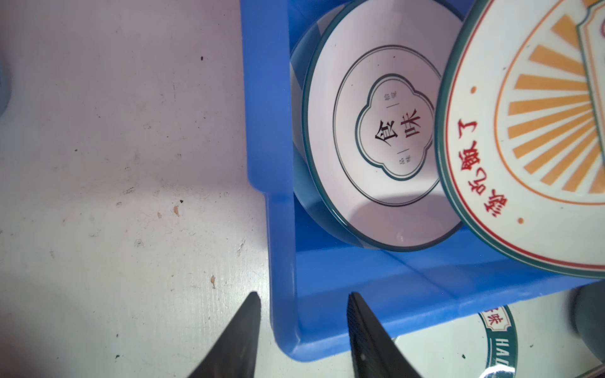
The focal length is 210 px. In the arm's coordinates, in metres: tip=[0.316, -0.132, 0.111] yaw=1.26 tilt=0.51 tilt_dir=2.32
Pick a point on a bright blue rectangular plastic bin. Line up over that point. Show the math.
Bright blue rectangular plastic bin: pixel (425, 288)
Going straight down, the gripper lands at: (299, 302)
Error right in the image ≈ 0.090 m
Error up in the image ≈ -0.014 m, ignoring height (the point only appears above the landing spot because of the viewpoint)
Image right, in the arm's axes = (cos(yaw), sin(yaw)) = (cos(1.26), sin(1.26)) = (0.306, 0.952)
Image up, in the arm's axes = (-sin(yaw), cos(yaw)) = (-0.952, 0.306)
Move = error right × image right + error up × image up = 0.090 × (0.306, 0.952) + (-0.014) × (-0.952, 0.306) = (0.041, 0.081) m
Goal = tip + move = (0.316, -0.132) + (0.041, 0.081) = (0.357, -0.051) m
Length of the move = √(0.041² + 0.081²) = 0.091 m
Lined up before moving (within 0.02 m)? 0.091 ≥ 0.02, so no
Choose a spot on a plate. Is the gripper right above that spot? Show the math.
Plate: pixel (517, 131)
Going straight down, the gripper lands at: (299, 302)
Error right in the image ≈ 0.132 m
Error up in the image ≈ 0.079 m
Image right, in the arm's axes = (cos(yaw), sin(yaw)) = (cos(1.26), sin(1.26)) = (0.306, 0.952)
Image up, in the arm's axes = (-sin(yaw), cos(yaw)) = (-0.952, 0.306)
Move = error right × image right + error up × image up = 0.132 × (0.306, 0.952) + 0.079 × (-0.952, 0.306) = (-0.035, 0.150) m
Goal = tip + move = (0.316, -0.132) + (-0.035, 0.150) = (0.281, 0.018) m
Length of the move = √((-0.035)² + 0.150²) = 0.154 m
Lined up (within 0.02 m)? 0.154 ≥ 0.02, so no
